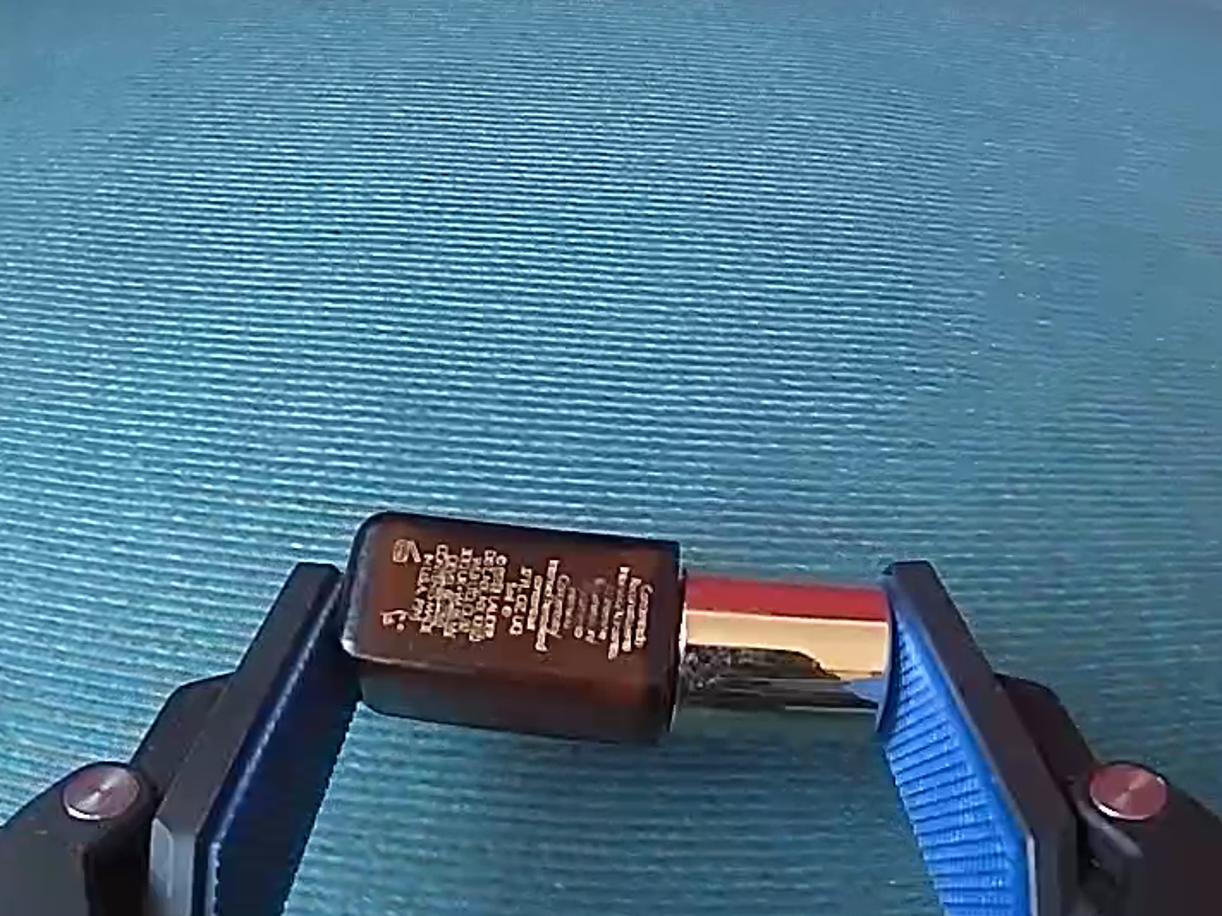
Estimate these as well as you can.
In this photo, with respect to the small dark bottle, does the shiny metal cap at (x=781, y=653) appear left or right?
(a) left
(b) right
b
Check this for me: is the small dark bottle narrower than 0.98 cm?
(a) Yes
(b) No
b
